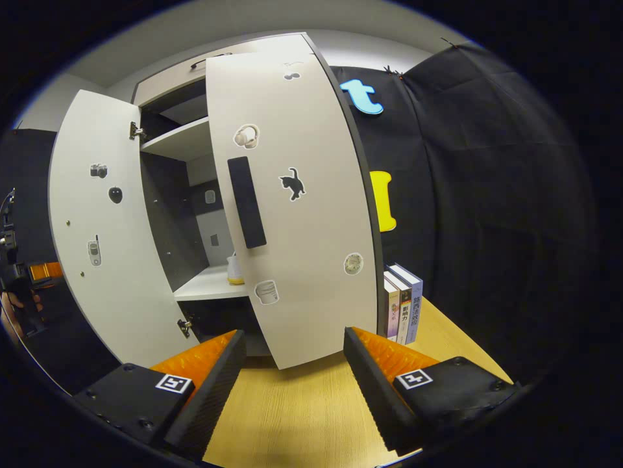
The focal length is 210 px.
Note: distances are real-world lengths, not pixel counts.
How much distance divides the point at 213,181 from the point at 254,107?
1.360 feet

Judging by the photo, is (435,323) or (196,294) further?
(435,323)

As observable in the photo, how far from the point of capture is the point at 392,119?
0.849 m

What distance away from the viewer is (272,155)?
12.74 inches

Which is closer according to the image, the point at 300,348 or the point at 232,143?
the point at 232,143

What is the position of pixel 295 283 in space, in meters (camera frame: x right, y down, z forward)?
(-0.027, 0.100, 0.360)

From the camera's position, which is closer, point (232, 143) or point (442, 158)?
point (232, 143)

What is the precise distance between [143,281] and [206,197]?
0.411 m

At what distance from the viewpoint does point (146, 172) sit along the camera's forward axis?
386mm

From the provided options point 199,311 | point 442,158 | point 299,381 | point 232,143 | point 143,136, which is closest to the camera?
point 232,143

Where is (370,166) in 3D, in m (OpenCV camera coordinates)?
(0.267, -0.340, 0.858)

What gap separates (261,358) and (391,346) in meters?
0.616

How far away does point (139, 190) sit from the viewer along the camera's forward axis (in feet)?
1.151

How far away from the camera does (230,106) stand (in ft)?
0.931

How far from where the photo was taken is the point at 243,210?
0.997 feet

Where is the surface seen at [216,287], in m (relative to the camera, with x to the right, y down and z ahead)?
(-0.229, 0.148, 0.454)

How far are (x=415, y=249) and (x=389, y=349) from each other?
1.005 m

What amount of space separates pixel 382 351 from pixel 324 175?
1.070 feet

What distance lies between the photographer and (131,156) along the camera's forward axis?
0.312 meters

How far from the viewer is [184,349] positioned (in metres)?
0.374

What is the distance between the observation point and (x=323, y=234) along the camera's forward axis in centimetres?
37.1

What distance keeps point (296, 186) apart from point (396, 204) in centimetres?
71.1

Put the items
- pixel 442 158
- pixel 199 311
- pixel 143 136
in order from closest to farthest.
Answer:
pixel 143 136 < pixel 199 311 < pixel 442 158
